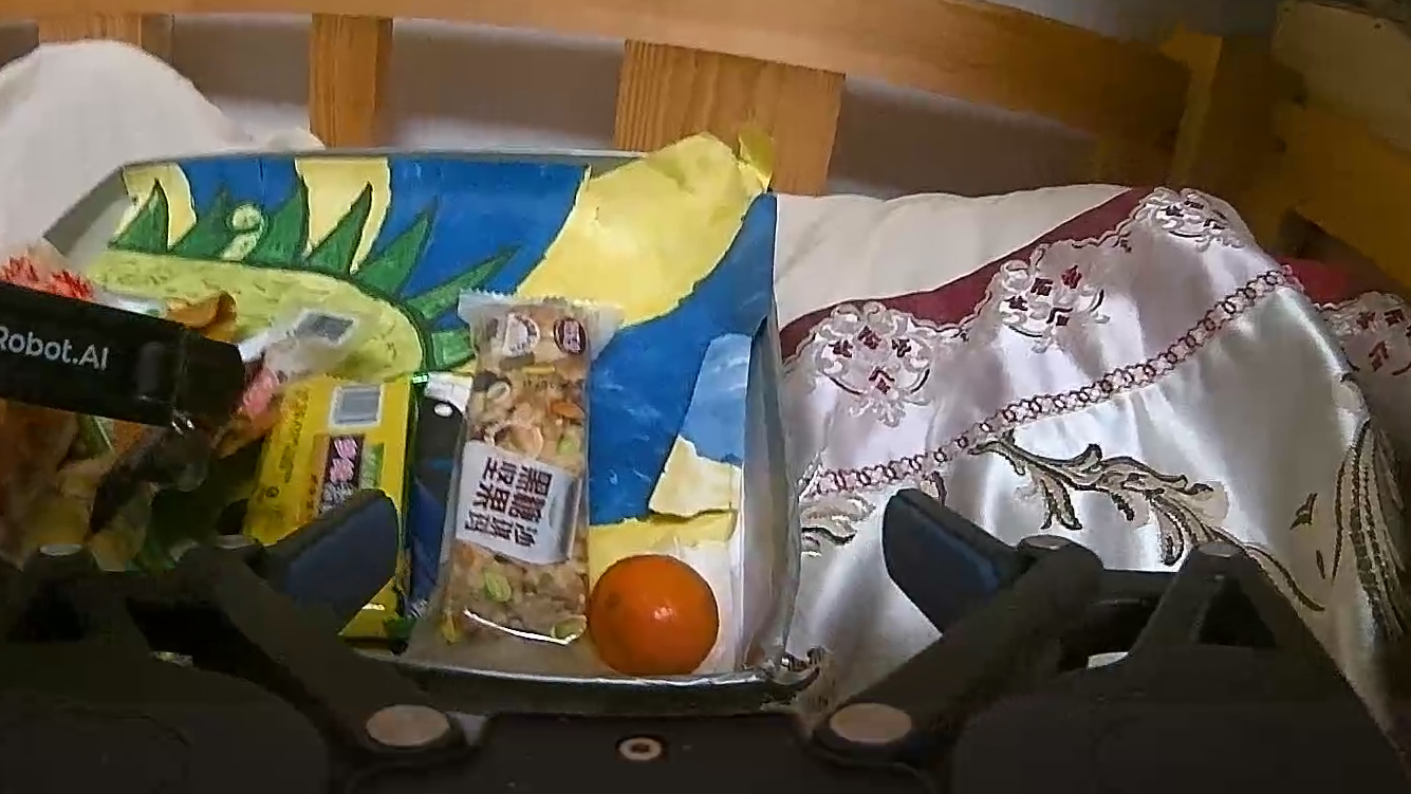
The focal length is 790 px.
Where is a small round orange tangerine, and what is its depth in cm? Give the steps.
Location: (652, 615)
Edges: (588, 614), (718, 614)
Span in the image = 718 - 588 = 130 px
Actual span ≈ 3.1 cm
Depth = focal length * actual span / span in the image = 790 * 3.1 / 130 = 18.8 cm
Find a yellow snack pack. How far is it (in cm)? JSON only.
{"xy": [341, 439], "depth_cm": 23.2}
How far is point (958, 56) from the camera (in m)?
0.378
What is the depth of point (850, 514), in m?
0.231
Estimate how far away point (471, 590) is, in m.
0.181
